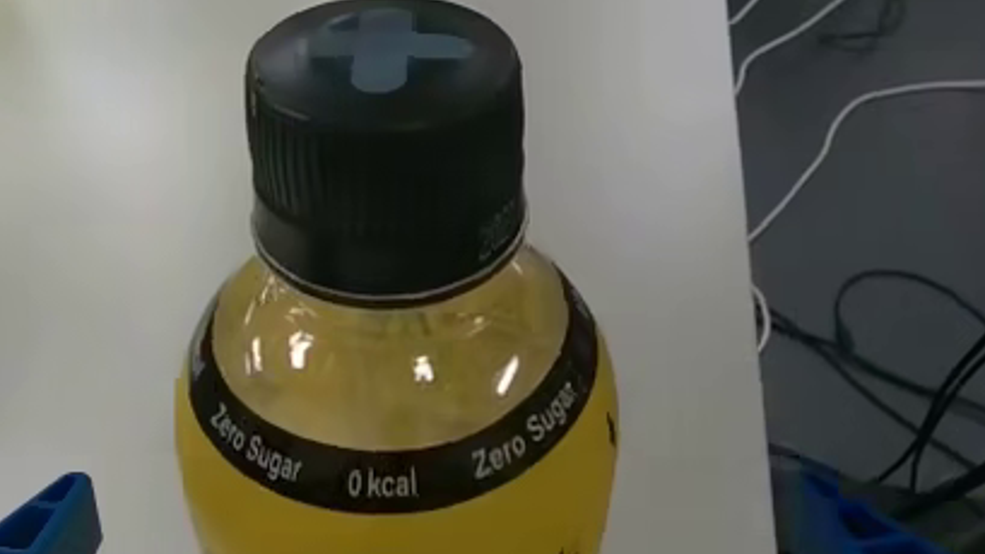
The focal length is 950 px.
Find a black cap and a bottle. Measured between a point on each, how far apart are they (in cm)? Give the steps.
Black cap: at (386, 131), depth ≈ 9.1 cm
Bottle: at (391, 538), depth ≈ 10.9 cm
Gap across the image ≈ 4.5 cm
Depth gap = 10.9 - 9.1 = 1.8 cm
Straight-line distance = √(gap across the image² + depth gap²) = √(4.5² + 1.8²) = 4.8 cm
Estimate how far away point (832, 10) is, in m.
2.12
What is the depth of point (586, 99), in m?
0.48
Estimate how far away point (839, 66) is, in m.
1.94
